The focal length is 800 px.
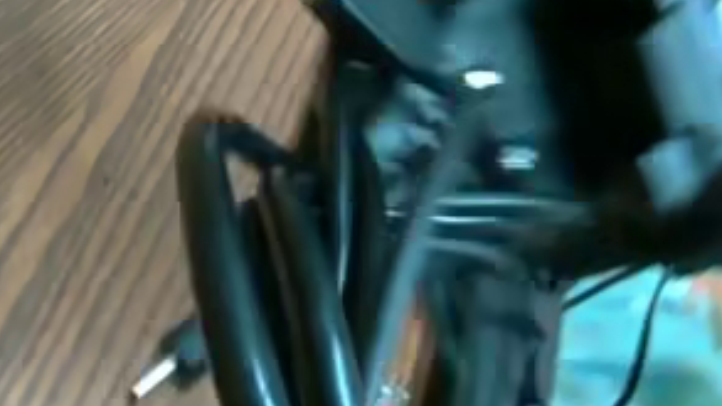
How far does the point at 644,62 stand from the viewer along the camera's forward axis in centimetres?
16.7

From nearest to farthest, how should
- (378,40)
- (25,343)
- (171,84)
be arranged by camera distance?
(378,40) → (25,343) → (171,84)

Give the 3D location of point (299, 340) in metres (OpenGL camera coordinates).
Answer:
(-0.006, -0.013, -0.079)

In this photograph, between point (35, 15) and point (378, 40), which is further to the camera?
point (35, 15)

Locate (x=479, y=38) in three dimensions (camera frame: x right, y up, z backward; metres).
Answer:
(0.025, 0.035, -0.168)

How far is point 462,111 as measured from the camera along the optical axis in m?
0.171

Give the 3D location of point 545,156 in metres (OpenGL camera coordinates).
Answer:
(0.042, 0.011, -0.184)

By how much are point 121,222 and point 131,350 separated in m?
0.044

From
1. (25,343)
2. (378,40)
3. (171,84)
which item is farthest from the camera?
(171,84)

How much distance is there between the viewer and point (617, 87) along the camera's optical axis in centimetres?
17.5

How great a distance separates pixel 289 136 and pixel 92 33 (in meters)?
0.102

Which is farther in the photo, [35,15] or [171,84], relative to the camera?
[171,84]

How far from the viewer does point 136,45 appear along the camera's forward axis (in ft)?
0.992

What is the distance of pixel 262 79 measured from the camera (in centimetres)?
35.5

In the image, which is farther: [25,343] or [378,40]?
[25,343]

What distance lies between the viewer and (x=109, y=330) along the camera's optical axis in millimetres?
258

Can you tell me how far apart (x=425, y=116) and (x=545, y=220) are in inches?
1.76

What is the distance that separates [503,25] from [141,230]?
0.161 metres

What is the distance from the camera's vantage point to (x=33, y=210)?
0.249m

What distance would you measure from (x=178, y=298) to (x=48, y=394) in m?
0.060

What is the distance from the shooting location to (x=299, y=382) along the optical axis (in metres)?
0.078

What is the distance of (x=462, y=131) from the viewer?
6.71 inches

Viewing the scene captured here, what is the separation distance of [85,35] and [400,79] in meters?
0.165
